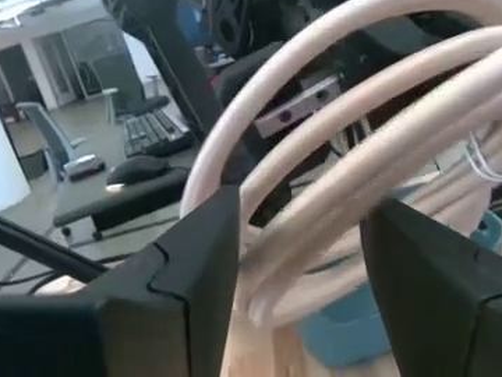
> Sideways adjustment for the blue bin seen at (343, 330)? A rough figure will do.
0.06m to the right
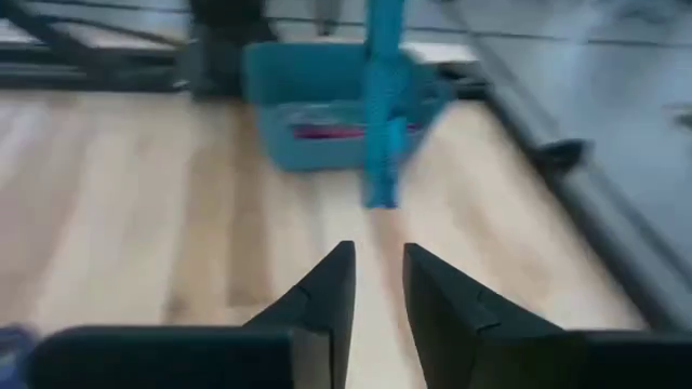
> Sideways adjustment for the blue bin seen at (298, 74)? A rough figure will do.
0.07m to the left
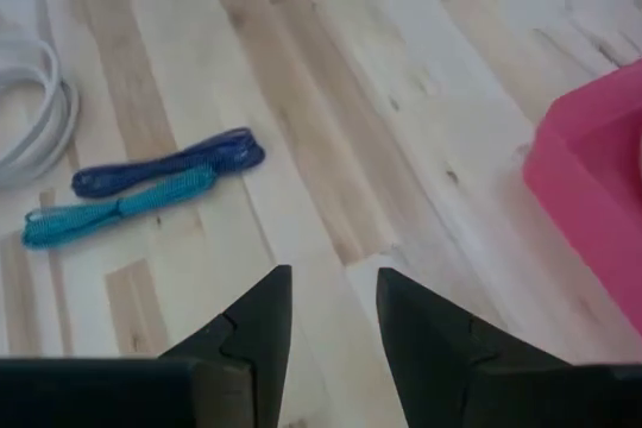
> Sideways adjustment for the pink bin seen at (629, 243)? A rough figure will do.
0.17m to the right
